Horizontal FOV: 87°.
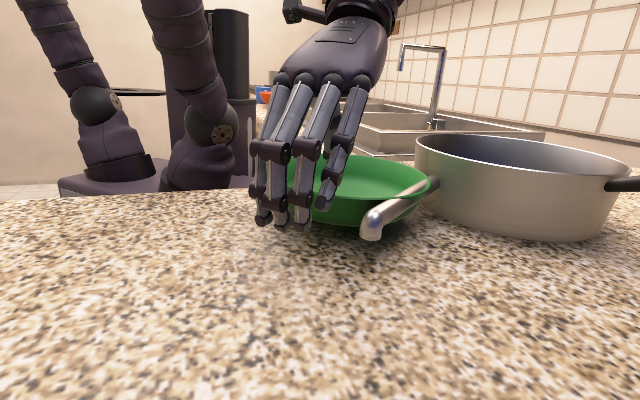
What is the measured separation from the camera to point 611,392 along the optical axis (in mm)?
198

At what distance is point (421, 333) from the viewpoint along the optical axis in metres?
0.236

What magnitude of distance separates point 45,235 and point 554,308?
0.472 metres

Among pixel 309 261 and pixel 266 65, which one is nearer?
pixel 309 261

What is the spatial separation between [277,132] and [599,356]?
10.37 inches

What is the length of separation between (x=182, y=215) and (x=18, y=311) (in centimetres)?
18.3

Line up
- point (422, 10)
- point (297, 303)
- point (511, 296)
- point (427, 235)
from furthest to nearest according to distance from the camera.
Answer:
point (422, 10), point (427, 235), point (511, 296), point (297, 303)

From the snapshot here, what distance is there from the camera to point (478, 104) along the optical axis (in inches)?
79.44

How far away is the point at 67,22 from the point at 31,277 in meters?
0.783

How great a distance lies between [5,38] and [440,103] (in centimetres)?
336.4

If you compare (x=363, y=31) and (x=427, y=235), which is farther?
(x=427, y=235)

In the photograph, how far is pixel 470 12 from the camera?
79.89 inches

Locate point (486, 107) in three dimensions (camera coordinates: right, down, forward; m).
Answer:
(0.977, -0.543, 1.965)

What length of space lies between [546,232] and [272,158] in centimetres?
33.4

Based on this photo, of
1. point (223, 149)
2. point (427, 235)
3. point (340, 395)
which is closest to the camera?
point (340, 395)

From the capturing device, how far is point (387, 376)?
199mm

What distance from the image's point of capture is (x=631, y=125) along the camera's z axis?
1.322 meters

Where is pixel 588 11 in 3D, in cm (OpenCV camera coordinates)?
(115.5, -81.1, 144.0)

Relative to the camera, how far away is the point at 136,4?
9.281ft

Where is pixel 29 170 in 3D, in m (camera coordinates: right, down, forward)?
(-2.576, -0.262, 2.970)

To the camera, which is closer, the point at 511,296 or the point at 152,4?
the point at 511,296

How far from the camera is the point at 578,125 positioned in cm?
150.4

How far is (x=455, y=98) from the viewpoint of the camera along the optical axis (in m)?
2.195
